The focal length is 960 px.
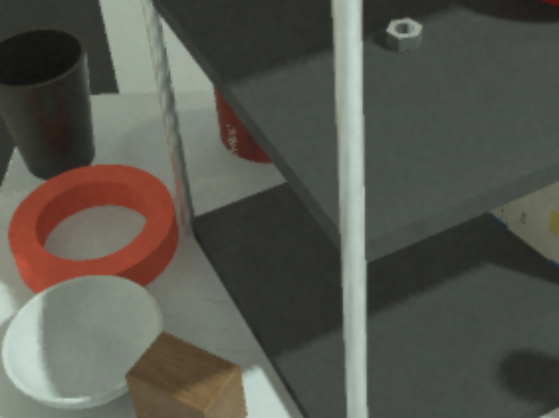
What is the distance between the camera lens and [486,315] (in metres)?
0.59

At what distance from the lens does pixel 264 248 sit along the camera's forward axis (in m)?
0.64

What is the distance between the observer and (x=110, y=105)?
2.582ft

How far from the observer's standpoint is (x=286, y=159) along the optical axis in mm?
421

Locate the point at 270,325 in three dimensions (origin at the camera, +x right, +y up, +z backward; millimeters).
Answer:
(-5, -71, -596)

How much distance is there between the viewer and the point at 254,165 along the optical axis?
0.72 metres

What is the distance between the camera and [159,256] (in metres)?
0.64

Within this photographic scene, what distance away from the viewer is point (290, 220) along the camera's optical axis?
66.0 centimetres

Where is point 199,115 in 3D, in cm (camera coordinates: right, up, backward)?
(-6.4, 7.5, -77.0)

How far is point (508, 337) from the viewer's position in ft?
1.89

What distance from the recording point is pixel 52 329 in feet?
1.99
